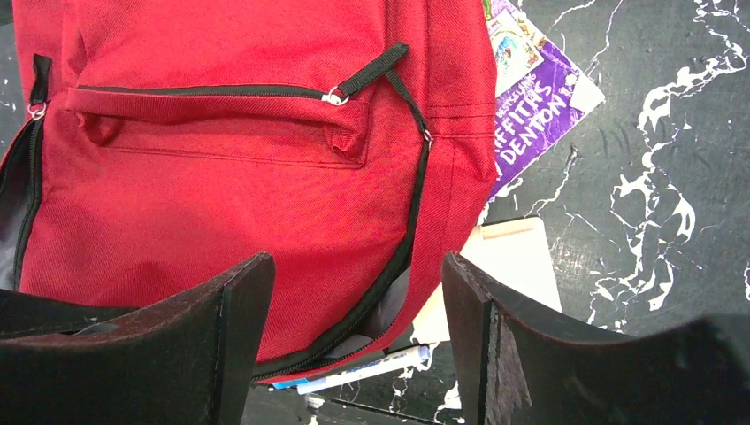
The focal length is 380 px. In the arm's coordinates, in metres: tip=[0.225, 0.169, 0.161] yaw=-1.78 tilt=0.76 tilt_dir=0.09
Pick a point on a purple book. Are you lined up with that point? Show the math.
Purple book: at (547, 95)
Going straight down, the gripper lands at: (406, 219)
Error right in the image ≈ 0.084 m
Error up in the image ≈ 0.076 m
Image right, in the arm's axes = (cos(yaw), sin(yaw)) = (cos(-1.78), sin(-1.78)) = (-0.208, -0.978)
Image up, in the arm's axes = (-sin(yaw), cos(yaw)) = (0.978, -0.208)
Move = error right * image right + error up * image up = 0.084 * (-0.208, -0.978) + 0.076 * (0.978, -0.208) = (0.057, -0.098) m
Goal = tip + move = (0.225, 0.169) + (0.057, -0.098) = (0.282, 0.071) m
Length of the move = sqrt(0.057^2 + (-0.098)^2) = 0.113 m
Lined up (within 0.02 m)? 0.113 >= 0.02, so no
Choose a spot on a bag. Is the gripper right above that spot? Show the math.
Bag: at (225, 141)
Going straight down, the gripper lands at: (406, 219)
Error right in the image ≈ -0.131 m
Error up in the image ≈ 0.052 m
Image right, in the arm's axes = (cos(yaw), sin(yaw)) = (cos(-1.78), sin(-1.78)) = (-0.208, -0.978)
Image up, in the arm's axes = (-sin(yaw), cos(yaw)) = (0.978, -0.208)
Move = error right * image right + error up * image up = -0.131 * (-0.208, -0.978) + 0.052 * (0.978, -0.208) = (0.078, 0.117) m
Goal = tip + move = (0.225, 0.169) + (0.078, 0.117) = (0.303, 0.286) m
Length of the move = sqrt(0.078^2 + 0.117^2) = 0.141 m
Lined up (within 0.02 m)? 0.141 >= 0.02, so no
